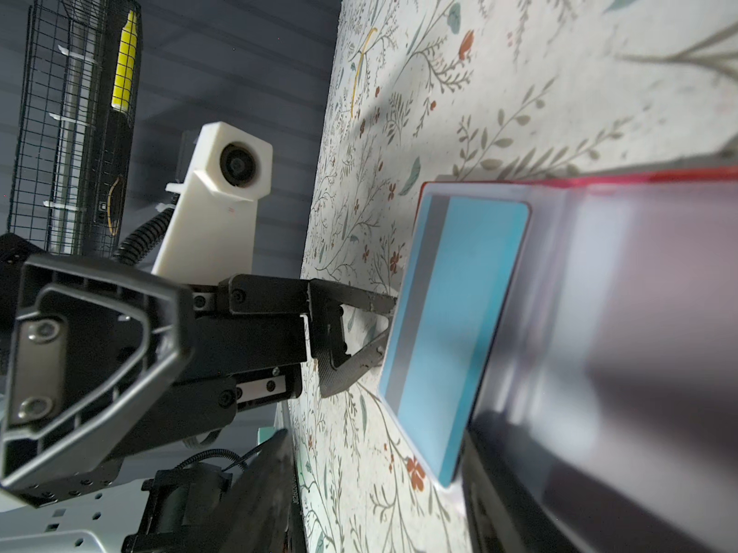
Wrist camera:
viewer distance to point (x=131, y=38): 393 mm
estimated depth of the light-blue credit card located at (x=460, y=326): 100 mm
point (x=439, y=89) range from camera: 165 mm
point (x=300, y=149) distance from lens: 609 mm
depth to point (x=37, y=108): 480 mm
